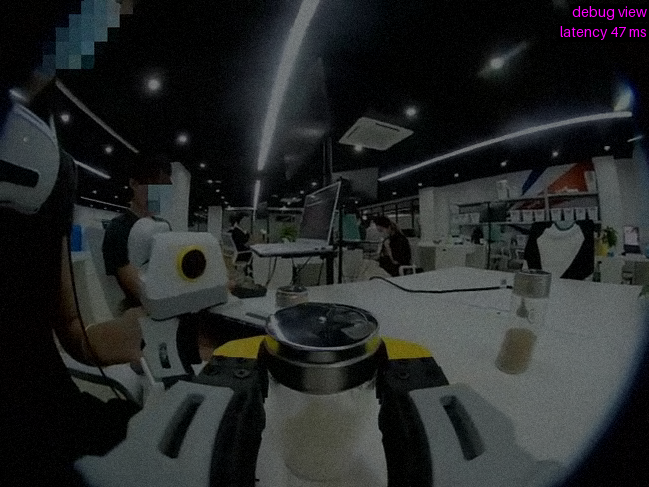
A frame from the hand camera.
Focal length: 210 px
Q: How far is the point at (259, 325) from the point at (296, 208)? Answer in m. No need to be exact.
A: 5.3
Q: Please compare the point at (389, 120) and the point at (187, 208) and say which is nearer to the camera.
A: point at (389, 120)
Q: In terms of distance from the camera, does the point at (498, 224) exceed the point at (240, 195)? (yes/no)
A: No
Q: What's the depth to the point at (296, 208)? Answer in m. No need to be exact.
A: 5.3
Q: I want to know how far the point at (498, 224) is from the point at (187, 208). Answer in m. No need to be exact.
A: 6.6
